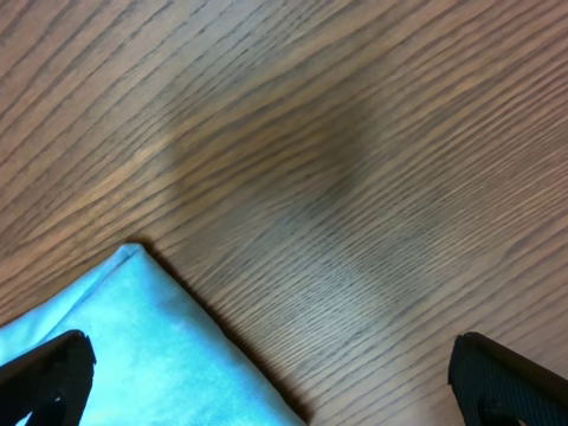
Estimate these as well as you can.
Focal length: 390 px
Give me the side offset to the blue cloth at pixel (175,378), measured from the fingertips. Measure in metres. left by 0.06 m
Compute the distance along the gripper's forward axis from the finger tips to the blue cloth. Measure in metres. 0.10 m
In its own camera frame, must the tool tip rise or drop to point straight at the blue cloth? down
